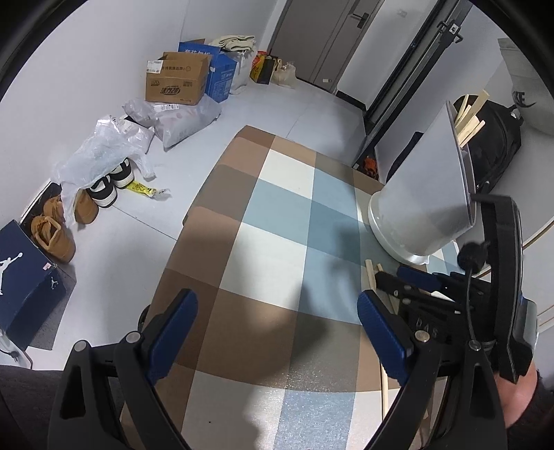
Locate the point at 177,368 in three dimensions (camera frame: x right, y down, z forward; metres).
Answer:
(-0.064, 0.085, 0.107)

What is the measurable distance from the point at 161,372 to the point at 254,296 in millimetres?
97

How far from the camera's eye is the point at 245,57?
94.5 cm

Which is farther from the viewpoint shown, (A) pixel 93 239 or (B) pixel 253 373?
(A) pixel 93 239

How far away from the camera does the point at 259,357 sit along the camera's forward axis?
0.130 m

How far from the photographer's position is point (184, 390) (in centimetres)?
10.1

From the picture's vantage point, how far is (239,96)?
1188 mm

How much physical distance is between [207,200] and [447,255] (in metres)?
0.376

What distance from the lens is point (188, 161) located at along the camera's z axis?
75.8 centimetres

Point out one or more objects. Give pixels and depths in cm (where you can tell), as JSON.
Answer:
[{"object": "holder", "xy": [422, 194], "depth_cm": 16.5}, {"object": "dark blue shoe box", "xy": [24, 277]}, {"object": "black backpack", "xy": [499, 149]}, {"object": "cardboard box", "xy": [177, 83], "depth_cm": 65.7}]

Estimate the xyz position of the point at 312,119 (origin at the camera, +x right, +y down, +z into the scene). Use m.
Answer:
(0.246, -0.809, 1.303)

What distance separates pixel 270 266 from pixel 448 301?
0.482 feet

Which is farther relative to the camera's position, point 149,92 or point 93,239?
point 149,92

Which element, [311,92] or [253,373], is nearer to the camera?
[253,373]

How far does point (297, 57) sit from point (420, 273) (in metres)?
2.456

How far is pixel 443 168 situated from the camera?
13.7 cm

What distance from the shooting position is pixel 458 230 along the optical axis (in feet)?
0.511

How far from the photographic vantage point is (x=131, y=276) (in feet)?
1.592
